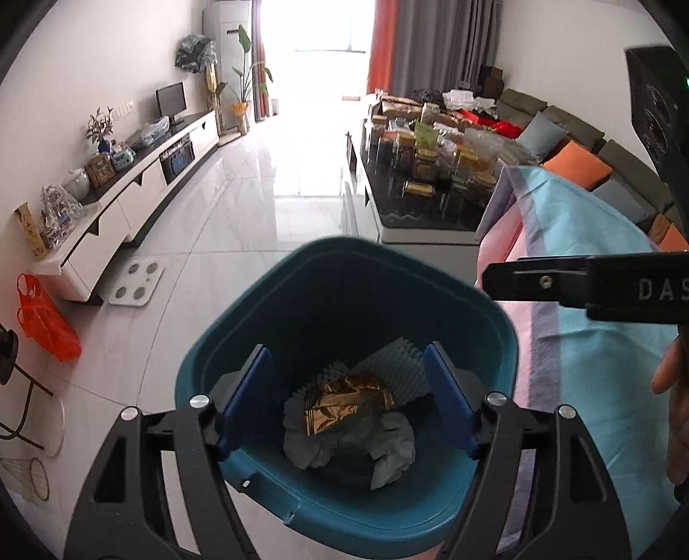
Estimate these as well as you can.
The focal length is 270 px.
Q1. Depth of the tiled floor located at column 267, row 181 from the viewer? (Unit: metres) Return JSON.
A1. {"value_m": 1.719}

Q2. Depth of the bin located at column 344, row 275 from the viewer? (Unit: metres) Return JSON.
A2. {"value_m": 0.233}

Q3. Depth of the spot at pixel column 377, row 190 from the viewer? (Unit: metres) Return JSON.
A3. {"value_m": 0.845}

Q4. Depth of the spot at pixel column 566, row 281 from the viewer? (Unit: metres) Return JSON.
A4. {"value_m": 0.078}

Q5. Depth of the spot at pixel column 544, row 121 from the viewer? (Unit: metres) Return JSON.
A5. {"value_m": 1.430}

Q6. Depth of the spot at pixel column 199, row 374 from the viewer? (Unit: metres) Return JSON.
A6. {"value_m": 0.135}

